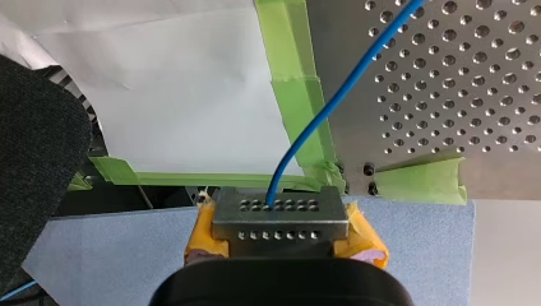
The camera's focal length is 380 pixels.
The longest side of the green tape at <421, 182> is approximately 7.4cm.
